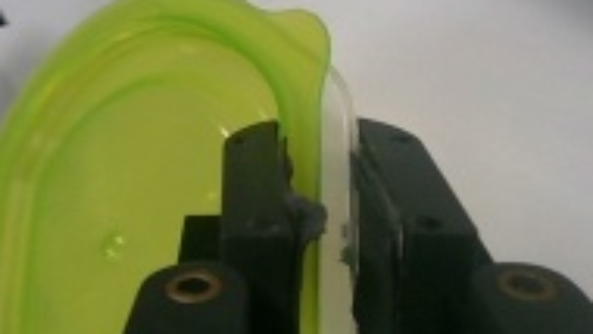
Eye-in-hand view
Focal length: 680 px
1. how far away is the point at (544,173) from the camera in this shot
15.0cm
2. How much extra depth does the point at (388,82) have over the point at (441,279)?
10.5cm
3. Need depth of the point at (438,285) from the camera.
7.7cm
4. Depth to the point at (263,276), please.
7.8cm
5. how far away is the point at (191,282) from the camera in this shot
7.4cm
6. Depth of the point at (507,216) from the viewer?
15.2cm
